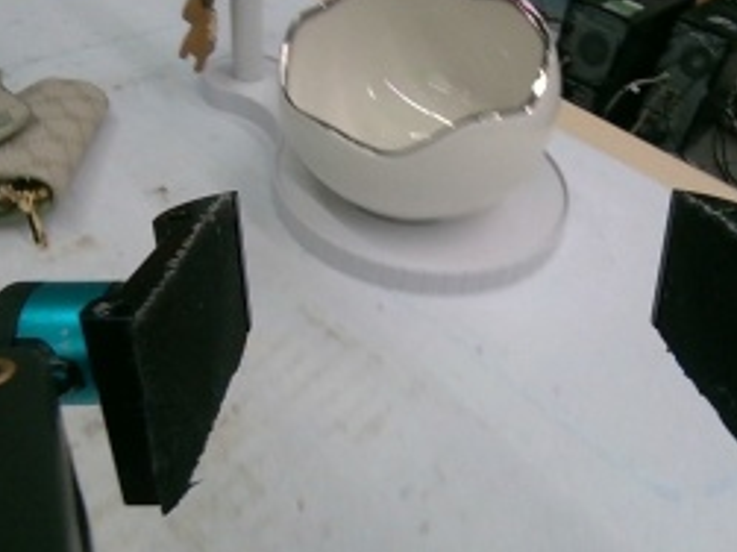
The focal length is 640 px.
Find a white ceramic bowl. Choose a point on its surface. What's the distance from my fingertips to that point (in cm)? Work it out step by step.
Where the fingertips would meet: pixel (451, 318), depth ≈ 11.2 cm
White ceramic bowl: pixel (418, 86), depth ≈ 35.3 cm
Forward = object depth - fingertip depth = 35.3 - 11.2 = 24.1 cm
Right of the fingertips ≈ 0.1 cm
Down from the fingertips ≈ -11.1 cm
Total distance = √(forward² + right² + down²) = √(24.1² + 0.1² + (-11.1)²) = 26.5 cm
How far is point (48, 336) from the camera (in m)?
0.08
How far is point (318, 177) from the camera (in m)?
0.31
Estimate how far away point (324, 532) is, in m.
0.21
